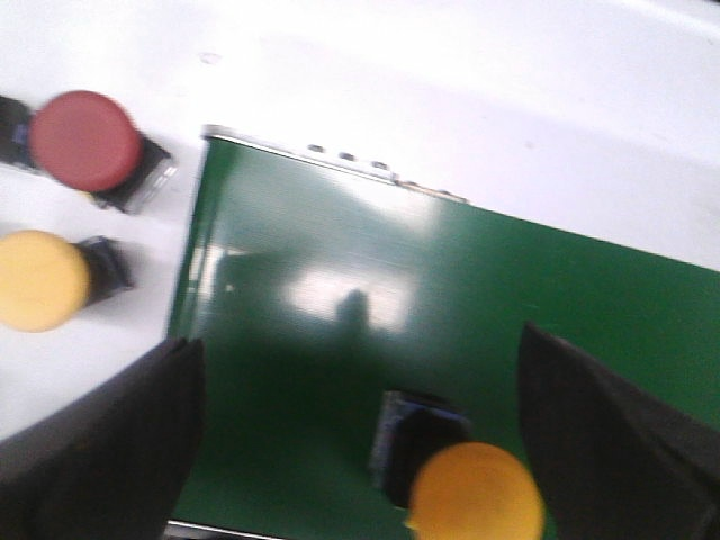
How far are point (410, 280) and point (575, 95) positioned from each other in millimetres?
173

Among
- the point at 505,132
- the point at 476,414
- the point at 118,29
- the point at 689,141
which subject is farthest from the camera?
the point at 689,141

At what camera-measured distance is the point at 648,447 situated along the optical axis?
0.244 ft

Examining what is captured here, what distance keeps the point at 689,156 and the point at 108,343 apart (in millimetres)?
344

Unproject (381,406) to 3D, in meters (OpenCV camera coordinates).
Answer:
(0.009, 0.067, 0.229)

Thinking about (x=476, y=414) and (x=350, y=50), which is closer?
(x=476, y=414)

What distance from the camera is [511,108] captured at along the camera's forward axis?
31.7 cm

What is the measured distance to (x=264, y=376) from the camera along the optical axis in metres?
0.222

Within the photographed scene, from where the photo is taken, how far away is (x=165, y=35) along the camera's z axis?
0.946 feet

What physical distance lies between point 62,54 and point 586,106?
28.6 cm

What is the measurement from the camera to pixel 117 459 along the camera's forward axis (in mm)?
79

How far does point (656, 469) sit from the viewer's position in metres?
0.072

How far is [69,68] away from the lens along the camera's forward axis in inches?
11.01

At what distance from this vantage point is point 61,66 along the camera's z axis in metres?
0.279

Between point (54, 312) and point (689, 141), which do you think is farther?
point (689, 141)

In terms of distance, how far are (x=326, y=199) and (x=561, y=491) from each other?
15.3 cm

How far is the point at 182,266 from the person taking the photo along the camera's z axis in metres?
0.222

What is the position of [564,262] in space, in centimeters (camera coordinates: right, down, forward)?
(8.9, 0.8, 24.4)

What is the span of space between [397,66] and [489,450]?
0.704 ft

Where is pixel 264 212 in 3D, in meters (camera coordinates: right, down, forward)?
(-0.039, -0.013, 0.224)

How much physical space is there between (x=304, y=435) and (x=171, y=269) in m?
0.116

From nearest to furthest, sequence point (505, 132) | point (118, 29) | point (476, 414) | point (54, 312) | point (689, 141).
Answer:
1. point (54, 312)
2. point (476, 414)
3. point (118, 29)
4. point (505, 132)
5. point (689, 141)

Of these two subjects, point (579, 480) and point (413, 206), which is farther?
point (413, 206)
